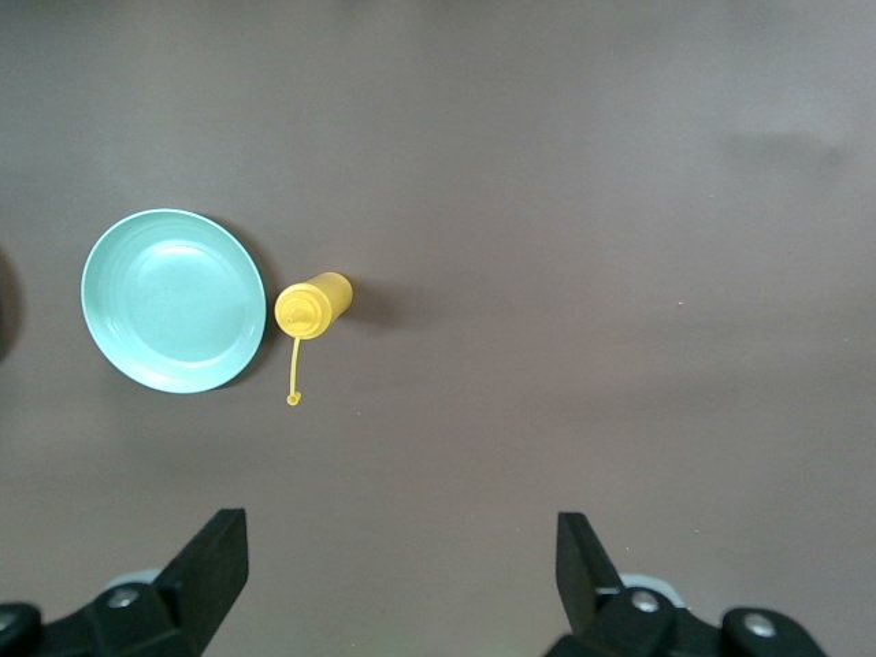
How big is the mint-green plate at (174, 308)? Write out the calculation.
Actual size ≈ 19.8 cm
Edge pixels: (173, 210), (173, 392)
Size in the image = 392 - 210 = 182 px
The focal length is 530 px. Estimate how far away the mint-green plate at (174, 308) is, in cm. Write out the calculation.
Distance from the camera = focal length * actual size / size in the image = 530 * 19.8 / 182 = 57.7 cm
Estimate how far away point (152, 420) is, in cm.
61.8
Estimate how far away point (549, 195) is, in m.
0.56
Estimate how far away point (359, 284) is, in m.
0.58
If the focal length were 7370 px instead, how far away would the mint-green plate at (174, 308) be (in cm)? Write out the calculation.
Distance from the camera = focal length * actual size / size in the image = 7370 * 19.8 / 182 = 801.8 cm
